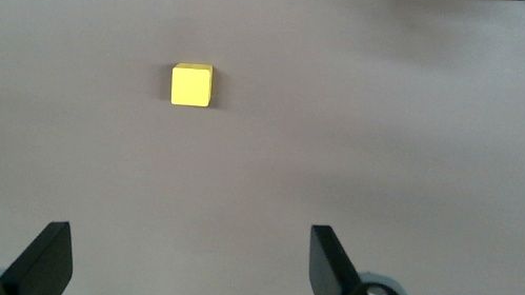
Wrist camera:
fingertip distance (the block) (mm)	379
